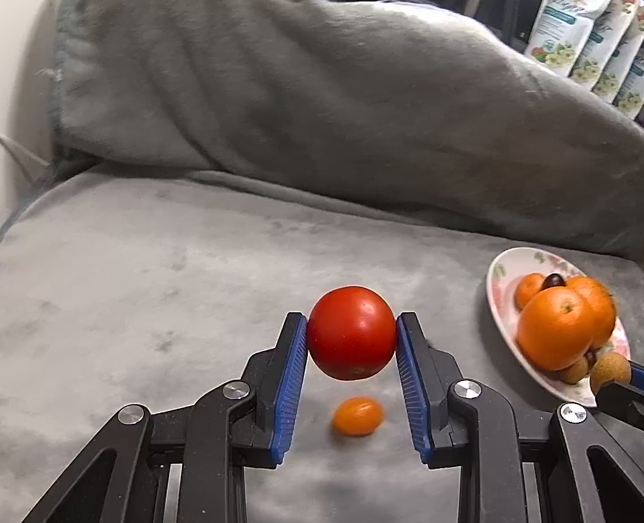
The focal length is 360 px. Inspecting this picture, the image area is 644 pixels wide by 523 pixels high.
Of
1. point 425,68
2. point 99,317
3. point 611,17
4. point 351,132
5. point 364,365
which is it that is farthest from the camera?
point 611,17

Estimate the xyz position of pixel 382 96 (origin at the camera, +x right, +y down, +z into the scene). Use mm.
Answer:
(48, -135, 264)

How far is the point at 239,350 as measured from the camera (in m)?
0.22

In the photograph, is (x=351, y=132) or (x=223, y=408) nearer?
(x=223, y=408)

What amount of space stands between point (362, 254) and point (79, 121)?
28.1 cm

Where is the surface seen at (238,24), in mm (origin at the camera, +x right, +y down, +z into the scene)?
(-70, -182, 227)

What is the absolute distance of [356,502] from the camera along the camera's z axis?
0.17 meters

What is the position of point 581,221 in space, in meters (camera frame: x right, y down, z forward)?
(0.343, -0.047, 0.377)

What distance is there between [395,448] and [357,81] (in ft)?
0.88

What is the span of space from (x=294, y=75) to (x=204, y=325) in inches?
7.85

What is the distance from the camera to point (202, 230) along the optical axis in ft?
0.94

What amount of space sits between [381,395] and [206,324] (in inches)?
4.96

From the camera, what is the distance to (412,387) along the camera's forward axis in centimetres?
8.8

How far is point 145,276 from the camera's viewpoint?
242 mm

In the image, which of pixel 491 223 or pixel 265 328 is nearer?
pixel 265 328

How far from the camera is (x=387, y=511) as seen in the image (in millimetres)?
165

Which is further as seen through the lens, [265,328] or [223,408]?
[265,328]

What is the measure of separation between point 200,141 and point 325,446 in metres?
0.28

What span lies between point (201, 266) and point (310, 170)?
0.14 m

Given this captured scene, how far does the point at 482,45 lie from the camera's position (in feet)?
0.79

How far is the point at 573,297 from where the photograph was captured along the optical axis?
0.21 metres

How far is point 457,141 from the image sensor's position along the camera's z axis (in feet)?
0.95

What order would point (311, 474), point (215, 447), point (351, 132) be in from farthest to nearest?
1. point (351, 132)
2. point (311, 474)
3. point (215, 447)
